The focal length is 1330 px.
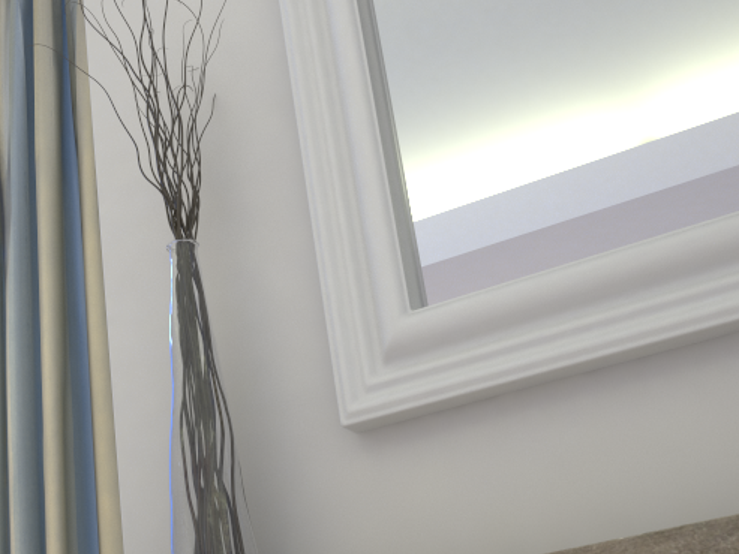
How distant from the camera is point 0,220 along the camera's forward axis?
1.84 metres

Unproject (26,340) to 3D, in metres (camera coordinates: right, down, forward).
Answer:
(-0.46, 0.09, 1.73)

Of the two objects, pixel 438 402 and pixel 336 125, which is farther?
pixel 336 125

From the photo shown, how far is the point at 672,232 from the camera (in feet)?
3.39

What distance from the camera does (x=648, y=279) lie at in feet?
3.39

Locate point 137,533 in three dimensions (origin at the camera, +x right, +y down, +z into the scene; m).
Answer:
(-0.21, 0.24, 1.20)

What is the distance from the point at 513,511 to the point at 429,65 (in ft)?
1.33

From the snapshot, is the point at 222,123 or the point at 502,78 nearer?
the point at 502,78

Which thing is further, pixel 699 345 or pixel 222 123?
pixel 222 123

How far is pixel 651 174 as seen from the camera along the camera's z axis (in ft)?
3.54

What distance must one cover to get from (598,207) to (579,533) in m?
0.26

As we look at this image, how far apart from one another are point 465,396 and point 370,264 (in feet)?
0.47

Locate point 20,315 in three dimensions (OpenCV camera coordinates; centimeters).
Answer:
(-47, 5, 175)

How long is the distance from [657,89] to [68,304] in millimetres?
919

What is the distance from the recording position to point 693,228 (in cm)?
102

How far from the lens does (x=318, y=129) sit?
1.21 m

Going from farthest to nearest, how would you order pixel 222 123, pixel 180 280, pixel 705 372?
1. pixel 222 123
2. pixel 180 280
3. pixel 705 372

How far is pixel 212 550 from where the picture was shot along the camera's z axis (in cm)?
106

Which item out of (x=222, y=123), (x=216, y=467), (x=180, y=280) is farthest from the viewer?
(x=222, y=123)

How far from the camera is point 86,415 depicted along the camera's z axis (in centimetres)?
170

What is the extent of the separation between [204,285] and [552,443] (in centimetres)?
37

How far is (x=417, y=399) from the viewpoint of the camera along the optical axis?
1.09 meters

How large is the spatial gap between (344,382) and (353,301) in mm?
72
